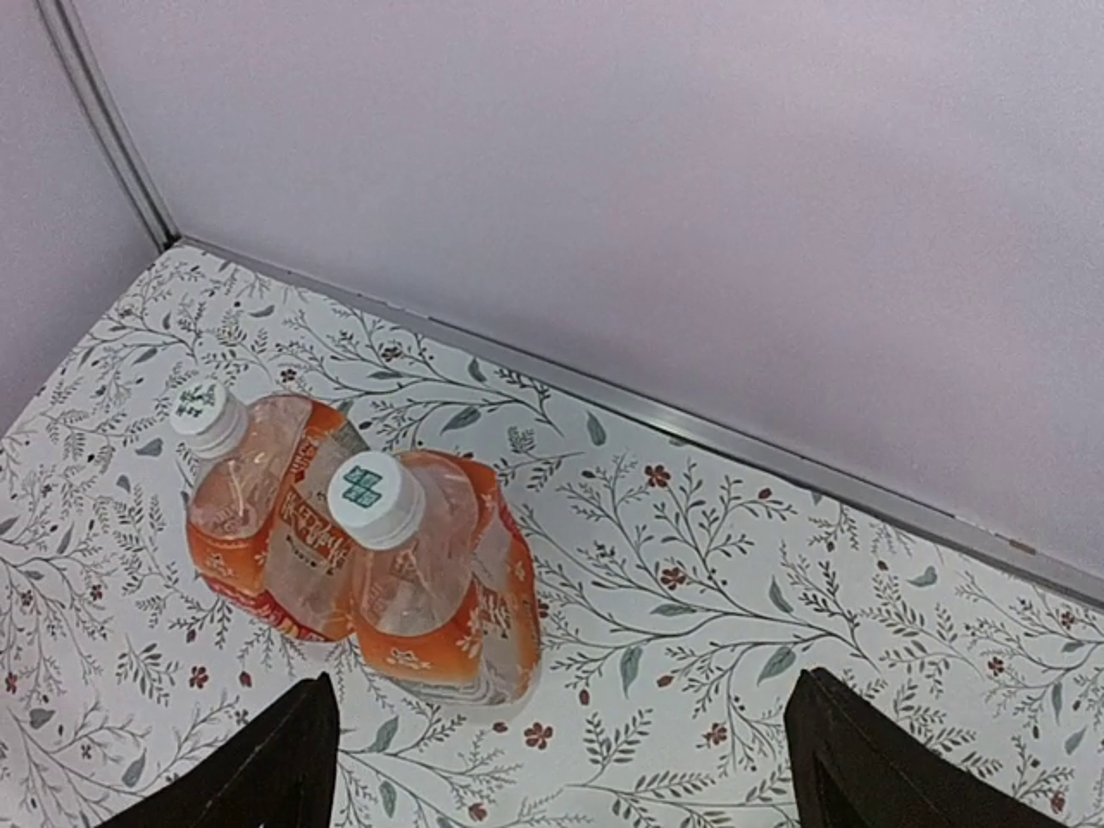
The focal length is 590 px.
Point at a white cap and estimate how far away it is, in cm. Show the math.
Position in the image: (376, 501)
Opposite edges: (341, 465), (412, 536)
Size in the image = sqrt((412 - 341)^2 + (536 - 465)^2) = 100 px
Actual size: about 3.4 cm
Distance = focal length * actual size / size in the image = 590 * 3.4 / 100 = 20.1 cm
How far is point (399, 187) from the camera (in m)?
0.396
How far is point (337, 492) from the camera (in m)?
0.188
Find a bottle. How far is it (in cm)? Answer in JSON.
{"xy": [269, 551], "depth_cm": 24.8}
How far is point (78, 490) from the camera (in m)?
0.403
